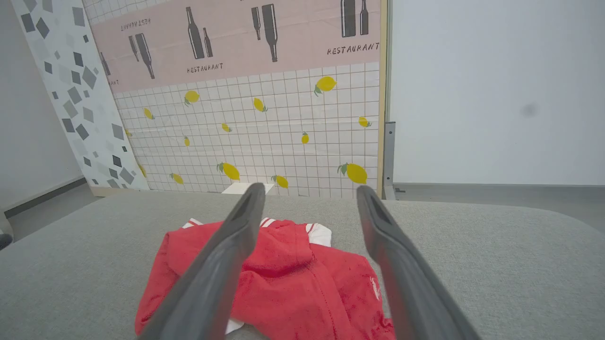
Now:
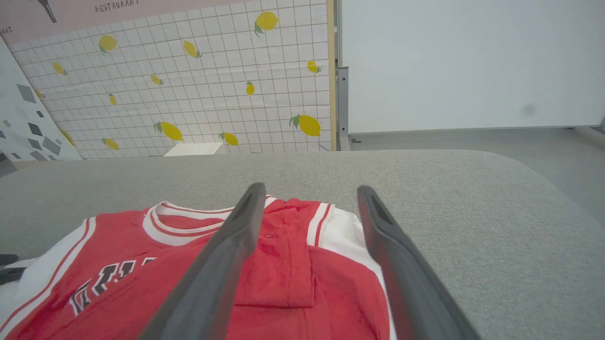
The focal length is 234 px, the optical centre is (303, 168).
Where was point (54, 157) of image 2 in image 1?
[126, 186]
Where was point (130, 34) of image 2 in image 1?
[211, 91]
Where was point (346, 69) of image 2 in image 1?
[393, 123]
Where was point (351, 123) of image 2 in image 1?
[396, 172]
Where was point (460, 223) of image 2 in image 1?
[528, 276]
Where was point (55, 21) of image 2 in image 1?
[153, 78]
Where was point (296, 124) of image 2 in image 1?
[343, 172]
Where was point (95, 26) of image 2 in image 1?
[184, 83]
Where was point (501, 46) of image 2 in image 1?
[552, 105]
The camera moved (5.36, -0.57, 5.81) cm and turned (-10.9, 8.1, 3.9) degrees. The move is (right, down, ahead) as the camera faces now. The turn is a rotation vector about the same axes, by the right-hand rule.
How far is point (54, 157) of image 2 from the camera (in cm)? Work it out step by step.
Match in image 1: (126, 186)
Lens distortion: too large to triangulate
Estimated depth ≈ 116.8 cm
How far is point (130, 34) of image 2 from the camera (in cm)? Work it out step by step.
Match in image 1: (211, 91)
Lens distortion: too large to triangulate
Estimated depth ≈ 78.4 cm
